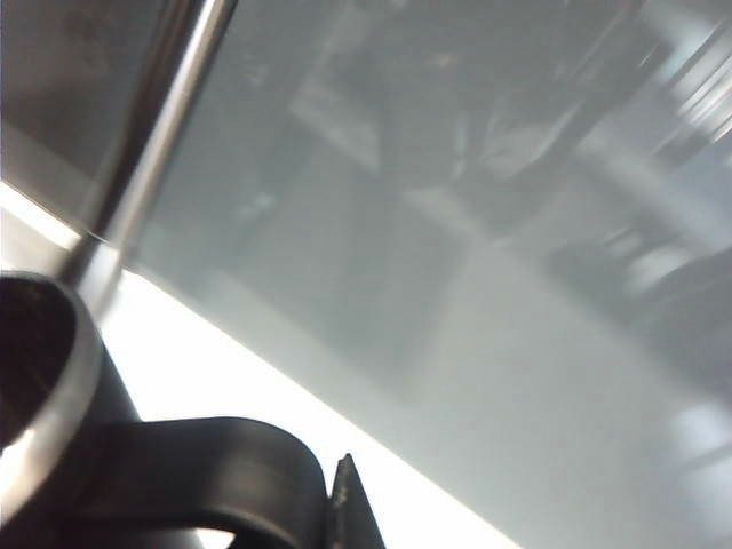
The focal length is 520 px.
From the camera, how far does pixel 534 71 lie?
250 millimetres

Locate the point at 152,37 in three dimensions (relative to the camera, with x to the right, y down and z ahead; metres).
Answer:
(-0.117, -0.126, 0.278)

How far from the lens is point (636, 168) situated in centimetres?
26.0

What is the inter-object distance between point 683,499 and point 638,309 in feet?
0.504

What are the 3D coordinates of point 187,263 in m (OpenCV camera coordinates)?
(-0.125, -0.006, 0.351)

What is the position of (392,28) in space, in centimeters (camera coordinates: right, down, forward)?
(1.0, -11.9, 25.4)

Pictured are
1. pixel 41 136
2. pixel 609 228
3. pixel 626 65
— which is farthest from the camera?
pixel 41 136

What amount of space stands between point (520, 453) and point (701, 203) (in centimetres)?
20.0

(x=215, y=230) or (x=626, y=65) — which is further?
(x=215, y=230)

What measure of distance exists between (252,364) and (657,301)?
26.7 centimetres

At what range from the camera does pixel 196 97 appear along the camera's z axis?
11.46 inches

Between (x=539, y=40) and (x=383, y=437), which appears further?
(x=383, y=437)

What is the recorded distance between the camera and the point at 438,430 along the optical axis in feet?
1.218

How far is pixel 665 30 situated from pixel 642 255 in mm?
111

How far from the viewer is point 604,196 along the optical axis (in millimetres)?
270

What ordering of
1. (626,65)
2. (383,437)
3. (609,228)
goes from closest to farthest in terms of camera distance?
(626,65) → (609,228) → (383,437)

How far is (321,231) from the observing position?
0.317 meters

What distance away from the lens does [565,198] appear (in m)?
0.275

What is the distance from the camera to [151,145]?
1.018 ft

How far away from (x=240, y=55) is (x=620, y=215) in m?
0.216

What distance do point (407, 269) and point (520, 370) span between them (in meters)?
0.099

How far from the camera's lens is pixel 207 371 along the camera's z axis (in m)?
0.372

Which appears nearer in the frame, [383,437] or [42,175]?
[42,175]
